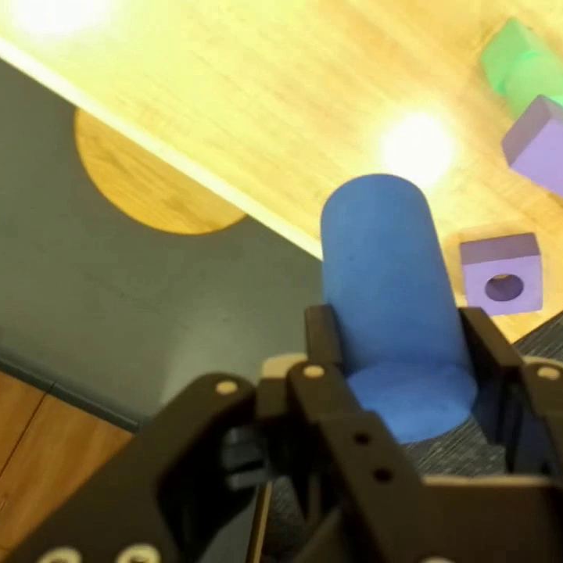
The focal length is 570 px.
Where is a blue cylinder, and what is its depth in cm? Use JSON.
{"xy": [389, 292], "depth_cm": 15.5}
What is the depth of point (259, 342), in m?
2.10
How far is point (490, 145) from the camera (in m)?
0.54
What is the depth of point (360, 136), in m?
0.55
